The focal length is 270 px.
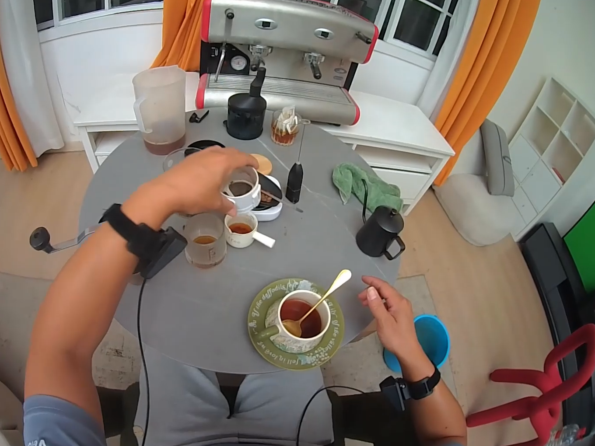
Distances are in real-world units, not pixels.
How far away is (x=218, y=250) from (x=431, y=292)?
129.0 cm

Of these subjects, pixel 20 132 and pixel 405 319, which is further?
pixel 20 132

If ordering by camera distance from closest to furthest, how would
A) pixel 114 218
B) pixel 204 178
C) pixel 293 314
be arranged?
pixel 114 218 < pixel 204 178 < pixel 293 314

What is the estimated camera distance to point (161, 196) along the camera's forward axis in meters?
0.262

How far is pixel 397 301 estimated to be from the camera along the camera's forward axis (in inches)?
15.18

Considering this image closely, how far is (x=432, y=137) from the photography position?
1.268 m

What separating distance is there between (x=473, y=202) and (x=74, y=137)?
2.684 meters

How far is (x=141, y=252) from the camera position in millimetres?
241

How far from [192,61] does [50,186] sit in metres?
1.128

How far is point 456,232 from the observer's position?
165.3 centimetres

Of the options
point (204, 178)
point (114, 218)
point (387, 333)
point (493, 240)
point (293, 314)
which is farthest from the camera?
point (493, 240)

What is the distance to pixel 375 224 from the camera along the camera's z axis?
22.07 inches

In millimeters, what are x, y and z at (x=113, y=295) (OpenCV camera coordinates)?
(-192, 81, 231)

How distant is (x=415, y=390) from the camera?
1.131 feet

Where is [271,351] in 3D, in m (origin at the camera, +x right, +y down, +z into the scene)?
(-0.036, 0.201, 0.387)

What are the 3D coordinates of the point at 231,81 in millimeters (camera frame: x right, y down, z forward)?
(-220, -496, 833)

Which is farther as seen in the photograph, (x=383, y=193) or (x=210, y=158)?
(x=383, y=193)

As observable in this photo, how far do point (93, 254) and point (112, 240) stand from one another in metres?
0.027

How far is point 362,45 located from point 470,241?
1.517m

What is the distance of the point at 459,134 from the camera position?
147.8 cm

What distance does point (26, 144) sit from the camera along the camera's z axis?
96.5cm

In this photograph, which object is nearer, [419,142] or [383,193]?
[383,193]

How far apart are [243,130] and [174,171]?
0.464m
